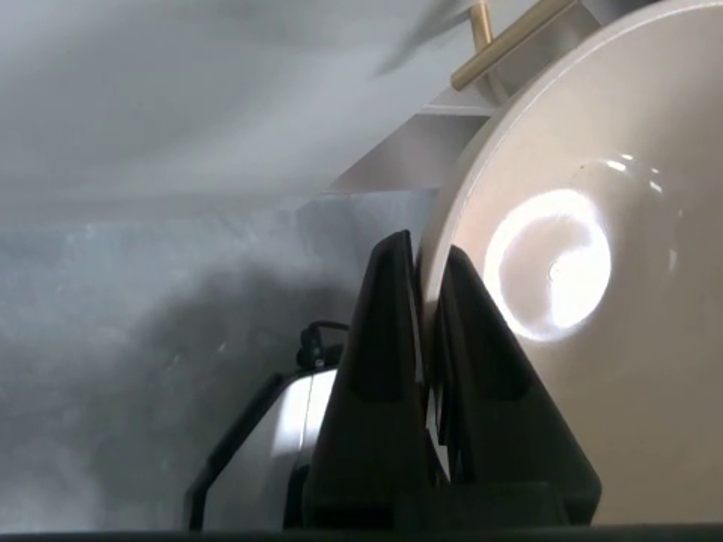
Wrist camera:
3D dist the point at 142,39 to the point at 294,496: 18.4 inches.
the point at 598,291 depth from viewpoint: 6.8 inches.
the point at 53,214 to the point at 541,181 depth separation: 13.1 inches.
